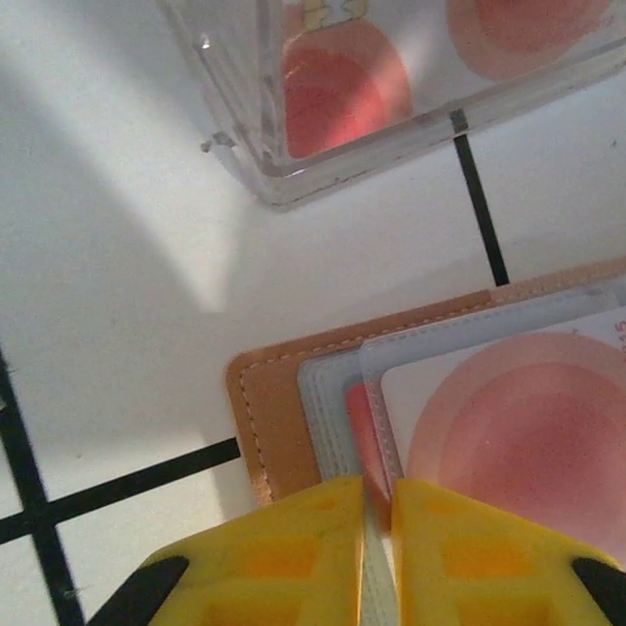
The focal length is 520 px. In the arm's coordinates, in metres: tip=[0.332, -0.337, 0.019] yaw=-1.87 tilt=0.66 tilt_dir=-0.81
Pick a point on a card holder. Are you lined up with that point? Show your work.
Card holder: pixel (274, 416)
Spot straight below the gripper: (378, 503)
Offset right in the image ~ -0.017 m
Offset up in the image ~ 0.016 m
Image right, in the arm's axes = (cos(yaw), sin(yaw)) = (cos(-1.87), sin(-1.87)) = (-0.295, -0.956)
Image up, in the arm's axes = (-sin(yaw), cos(yaw)) = (0.956, -0.295)
Move = offset right * image right + offset up * image up = -0.017 * (-0.295, -0.956) + 0.016 * (0.956, -0.295) = (0.020, 0.012) m
Target = tip + move = (0.332, -0.337) + (0.020, 0.012) = (0.352, -0.325) m
Distance to move = sqrt(0.020**2 + 0.012**2) = 0.023 m
Lined up (within 0.02 m)? 0.023 >= 0.02, so no
